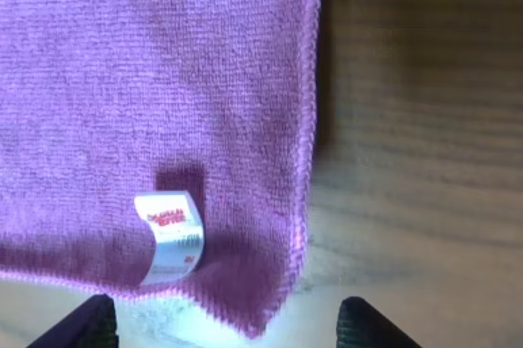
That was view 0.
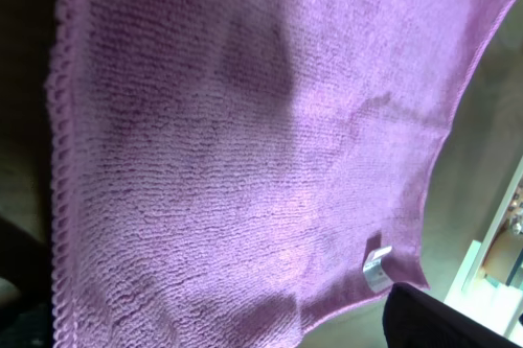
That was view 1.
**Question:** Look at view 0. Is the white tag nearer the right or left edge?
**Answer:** left

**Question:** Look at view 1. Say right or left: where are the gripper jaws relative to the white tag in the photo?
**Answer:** left

